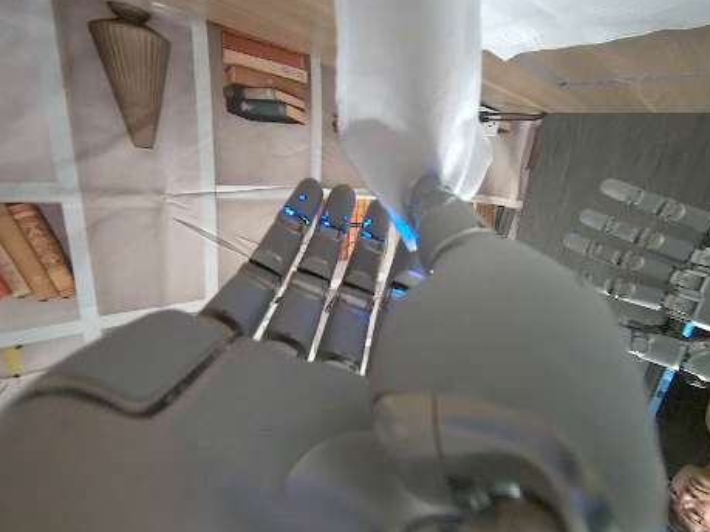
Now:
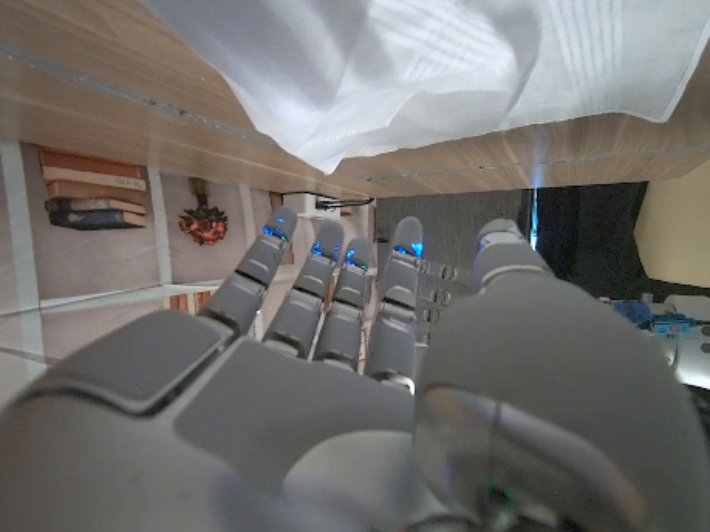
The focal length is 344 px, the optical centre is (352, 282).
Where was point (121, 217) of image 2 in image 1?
[284, 110]
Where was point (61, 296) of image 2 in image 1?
[231, 183]
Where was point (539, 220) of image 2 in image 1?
out of view
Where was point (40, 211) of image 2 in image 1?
[220, 96]
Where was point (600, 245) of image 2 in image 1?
out of view
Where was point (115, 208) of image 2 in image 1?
[279, 99]
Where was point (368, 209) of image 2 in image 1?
[530, 128]
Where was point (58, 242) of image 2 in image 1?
[232, 129]
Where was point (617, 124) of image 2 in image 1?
out of view
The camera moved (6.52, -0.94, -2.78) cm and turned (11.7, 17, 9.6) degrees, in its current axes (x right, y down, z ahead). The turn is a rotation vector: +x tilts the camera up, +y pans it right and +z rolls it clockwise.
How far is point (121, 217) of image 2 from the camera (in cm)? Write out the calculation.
In image 1: (284, 110)
Lens distortion: small, but non-square pixels can throw off triangulation
Estimated depth ≈ 50.8 cm
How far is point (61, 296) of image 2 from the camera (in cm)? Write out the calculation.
In image 1: (231, 183)
Lens distortion: small, but non-square pixels can throw off triangulation
Estimated depth ≈ 45.3 cm
